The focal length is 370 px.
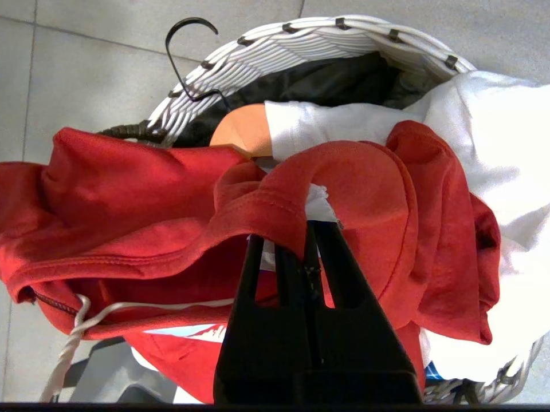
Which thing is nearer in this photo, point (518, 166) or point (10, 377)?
point (518, 166)

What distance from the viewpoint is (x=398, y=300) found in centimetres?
16.1

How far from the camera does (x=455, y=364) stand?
0.255m

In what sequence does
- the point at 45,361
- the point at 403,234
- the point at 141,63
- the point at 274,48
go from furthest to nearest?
the point at 45,361, the point at 141,63, the point at 274,48, the point at 403,234

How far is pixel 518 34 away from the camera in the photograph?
492 mm

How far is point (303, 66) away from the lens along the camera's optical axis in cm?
32.5

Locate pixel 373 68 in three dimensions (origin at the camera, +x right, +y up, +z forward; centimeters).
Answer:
(7.8, 10.9, 29.6)

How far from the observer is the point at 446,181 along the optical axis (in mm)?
181

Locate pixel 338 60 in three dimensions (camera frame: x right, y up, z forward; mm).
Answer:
(53, 120, 306)

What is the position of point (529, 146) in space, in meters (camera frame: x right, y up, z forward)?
(0.145, 0.034, 0.214)

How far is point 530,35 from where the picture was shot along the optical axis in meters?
0.488

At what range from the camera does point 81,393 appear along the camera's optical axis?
0.559 metres

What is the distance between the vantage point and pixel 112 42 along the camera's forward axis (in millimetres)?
732

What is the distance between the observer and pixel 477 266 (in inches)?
7.52

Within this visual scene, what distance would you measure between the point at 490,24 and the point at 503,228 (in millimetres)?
404

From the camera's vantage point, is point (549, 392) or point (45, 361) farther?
point (45, 361)

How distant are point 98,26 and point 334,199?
803 millimetres

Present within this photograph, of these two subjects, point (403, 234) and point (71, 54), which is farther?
point (71, 54)

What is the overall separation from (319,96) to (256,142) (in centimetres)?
6.9

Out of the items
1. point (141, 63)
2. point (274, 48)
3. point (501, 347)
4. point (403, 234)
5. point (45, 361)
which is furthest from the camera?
point (45, 361)

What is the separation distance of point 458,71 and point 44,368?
1.162 metres

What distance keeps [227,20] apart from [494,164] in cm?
55.6
